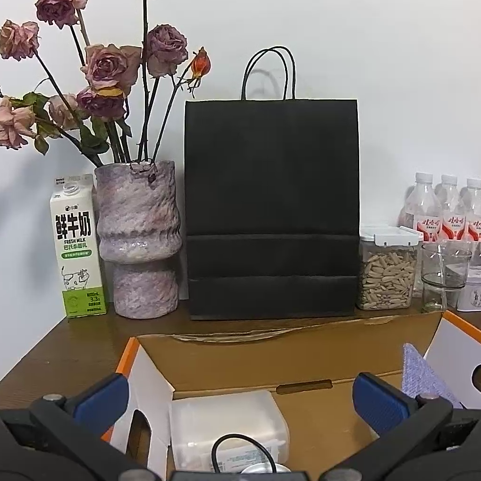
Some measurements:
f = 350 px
Q: Determine whether the black paper bag at x=271, y=172 is wider than 5 in.
A. No
B. Yes
A: B
Q: How much distance separates the camera from the black paper bag at x=271, y=172?
A. 19.1 in
B. 45.9 in
C. 71.2 in
D. 29.6 in
A: A
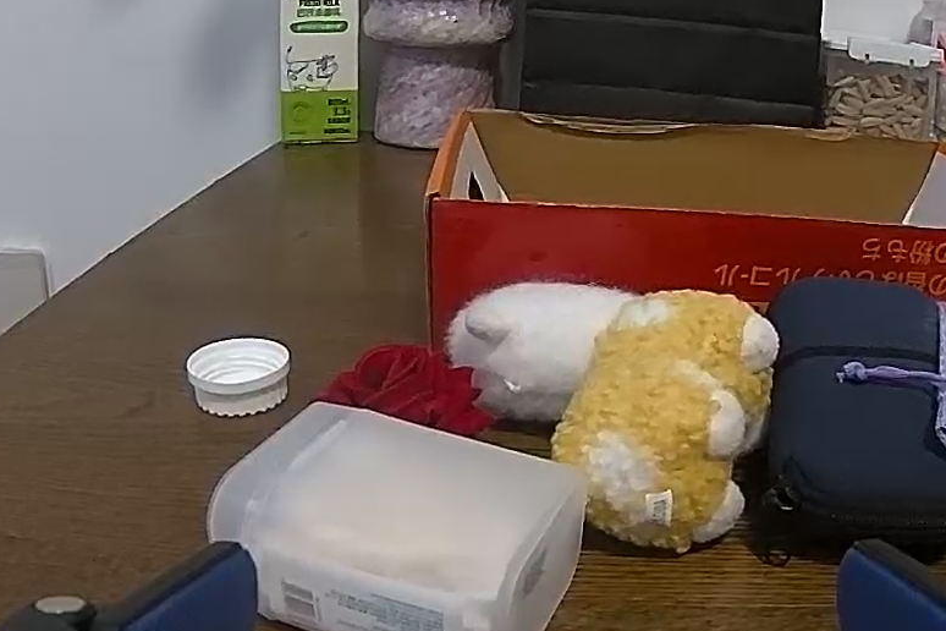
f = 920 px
Q: Determine whether the plush at x=667, y=401 is wider than 5 in.
A. No
B. Yes
A: A
Q: How much distance separates the camera from the red box at x=587, y=175?
A. 23.2 in
B. 13.5 in
A: A
